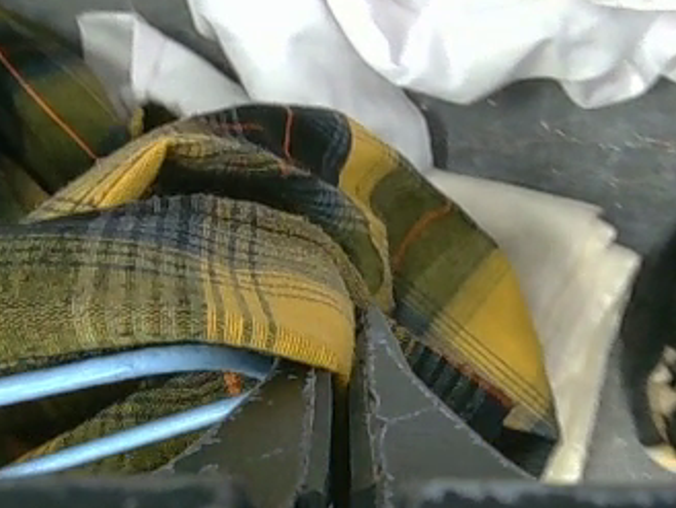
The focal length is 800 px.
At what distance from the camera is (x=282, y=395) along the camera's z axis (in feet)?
0.336

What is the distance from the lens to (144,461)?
130 mm

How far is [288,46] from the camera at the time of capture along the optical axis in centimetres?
38.4

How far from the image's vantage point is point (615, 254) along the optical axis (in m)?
0.376

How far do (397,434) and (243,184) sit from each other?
3.20 inches

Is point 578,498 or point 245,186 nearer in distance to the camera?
point 578,498

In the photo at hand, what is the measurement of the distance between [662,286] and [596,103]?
9.8 centimetres

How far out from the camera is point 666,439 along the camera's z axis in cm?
36.4

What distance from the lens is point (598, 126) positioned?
1.315ft

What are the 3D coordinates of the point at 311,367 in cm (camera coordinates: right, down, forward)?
(-0.4, 1.6, 11.2)

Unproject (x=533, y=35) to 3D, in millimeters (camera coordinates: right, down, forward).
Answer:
(88, -98, 358)

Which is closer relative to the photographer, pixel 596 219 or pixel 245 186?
pixel 245 186

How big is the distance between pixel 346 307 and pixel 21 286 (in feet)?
0.156

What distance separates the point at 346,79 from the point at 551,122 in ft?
0.353

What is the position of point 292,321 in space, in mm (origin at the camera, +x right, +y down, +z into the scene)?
(-6, 9, 113)

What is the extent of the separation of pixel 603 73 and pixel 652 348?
132mm

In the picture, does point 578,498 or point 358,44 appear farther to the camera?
point 358,44

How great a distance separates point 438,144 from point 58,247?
32.1cm

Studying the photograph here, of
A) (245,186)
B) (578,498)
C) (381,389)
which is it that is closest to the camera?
(578,498)

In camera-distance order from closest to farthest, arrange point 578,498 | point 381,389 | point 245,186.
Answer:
point 578,498, point 381,389, point 245,186

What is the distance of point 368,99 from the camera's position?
1.299 ft

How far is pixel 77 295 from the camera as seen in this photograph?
113 mm

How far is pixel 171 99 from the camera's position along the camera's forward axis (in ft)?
1.396
